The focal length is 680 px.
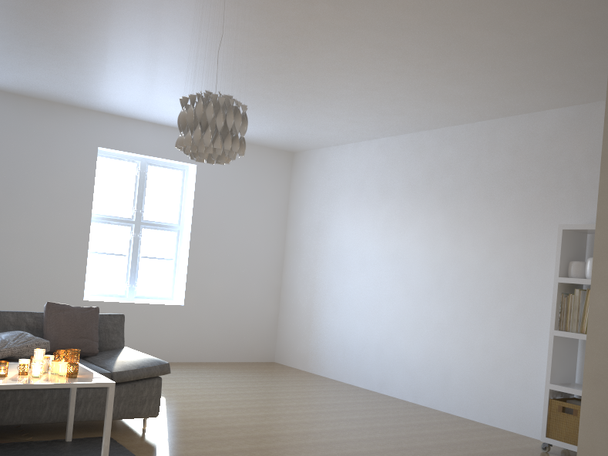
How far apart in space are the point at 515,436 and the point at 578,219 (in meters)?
1.88

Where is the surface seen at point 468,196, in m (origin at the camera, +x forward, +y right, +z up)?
(6.52, 1.57, 0.30)

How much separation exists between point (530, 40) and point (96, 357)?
12.3 feet

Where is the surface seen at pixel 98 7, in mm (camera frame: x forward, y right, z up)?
(4492, -1321, 1415)

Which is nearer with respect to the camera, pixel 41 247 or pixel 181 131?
pixel 181 131

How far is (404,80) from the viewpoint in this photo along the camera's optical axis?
543 centimetres

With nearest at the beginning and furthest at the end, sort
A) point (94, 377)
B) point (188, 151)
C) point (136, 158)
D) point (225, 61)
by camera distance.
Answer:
point (188, 151), point (94, 377), point (225, 61), point (136, 158)

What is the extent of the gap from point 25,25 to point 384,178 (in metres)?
3.96

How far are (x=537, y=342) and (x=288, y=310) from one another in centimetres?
383

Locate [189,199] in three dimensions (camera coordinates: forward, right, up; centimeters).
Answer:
(842, -140, 35)

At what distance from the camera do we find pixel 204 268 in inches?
331

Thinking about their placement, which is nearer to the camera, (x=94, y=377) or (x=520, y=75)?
(x=94, y=377)

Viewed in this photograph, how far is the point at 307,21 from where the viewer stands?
439cm

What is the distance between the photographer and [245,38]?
4.82 metres

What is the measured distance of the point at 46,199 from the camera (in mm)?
7378

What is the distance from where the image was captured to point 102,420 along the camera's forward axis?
457 cm

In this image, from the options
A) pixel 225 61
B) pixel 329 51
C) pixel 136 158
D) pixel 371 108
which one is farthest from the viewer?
pixel 136 158

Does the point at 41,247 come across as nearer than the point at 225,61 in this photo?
No

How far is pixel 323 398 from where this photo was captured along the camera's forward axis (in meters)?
6.61

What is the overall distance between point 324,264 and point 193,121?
5053 mm

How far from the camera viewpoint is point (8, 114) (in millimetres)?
7174

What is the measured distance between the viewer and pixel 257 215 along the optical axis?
29.0 ft

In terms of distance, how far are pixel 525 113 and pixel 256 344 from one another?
454cm
